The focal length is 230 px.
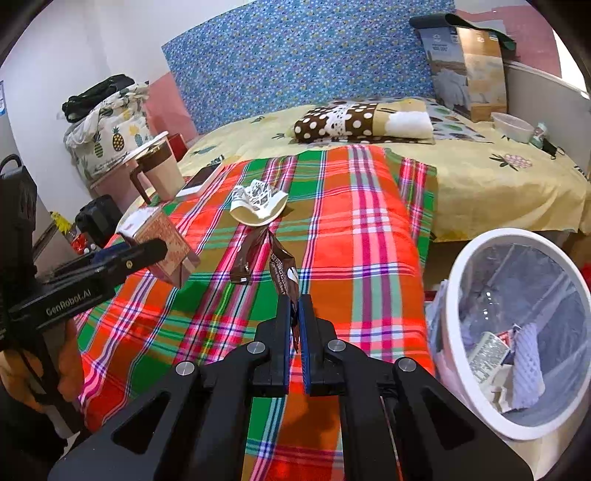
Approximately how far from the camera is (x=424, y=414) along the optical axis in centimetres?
4.2

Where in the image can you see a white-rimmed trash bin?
[462,296]

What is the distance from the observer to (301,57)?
994 mm

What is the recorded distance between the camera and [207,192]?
0.43 meters

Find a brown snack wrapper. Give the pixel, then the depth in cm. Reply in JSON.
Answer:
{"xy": [283, 268], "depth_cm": 15.2}

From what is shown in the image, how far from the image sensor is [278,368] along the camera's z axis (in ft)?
0.24

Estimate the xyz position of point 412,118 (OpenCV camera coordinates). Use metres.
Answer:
(0.383, -0.394, 0.549)

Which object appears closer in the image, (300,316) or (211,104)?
(300,316)

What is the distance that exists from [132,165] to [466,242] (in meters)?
1.44

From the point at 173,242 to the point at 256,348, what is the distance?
14.1cm

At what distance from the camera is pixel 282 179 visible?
14.65 inches

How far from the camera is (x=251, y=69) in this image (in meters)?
1.08

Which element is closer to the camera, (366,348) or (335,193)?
(366,348)

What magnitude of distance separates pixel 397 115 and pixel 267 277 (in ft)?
2.17

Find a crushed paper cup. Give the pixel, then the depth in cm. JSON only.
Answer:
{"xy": [259, 204], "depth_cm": 32.4}

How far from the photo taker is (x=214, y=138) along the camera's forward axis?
1.18m

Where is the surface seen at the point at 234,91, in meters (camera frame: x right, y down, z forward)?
(-0.348, -0.993, 1.190)

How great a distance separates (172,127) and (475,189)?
179.4 cm

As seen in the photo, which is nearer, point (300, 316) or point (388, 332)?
point (300, 316)

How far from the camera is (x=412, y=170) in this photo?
1.411 ft
